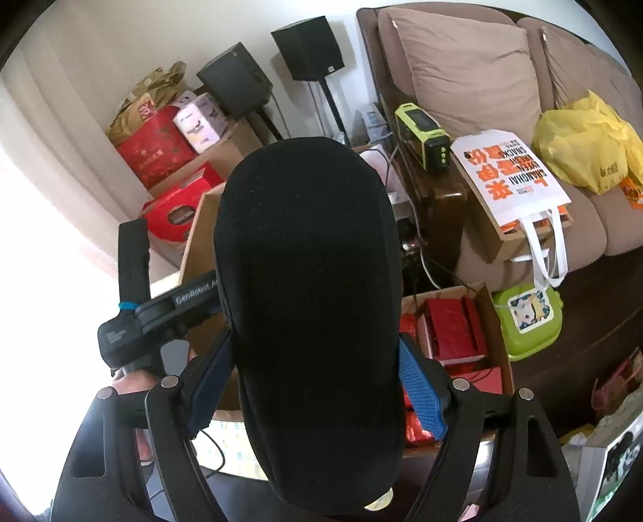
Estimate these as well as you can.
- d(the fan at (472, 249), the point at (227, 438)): Fan not visible.
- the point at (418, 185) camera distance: 43 centimetres.
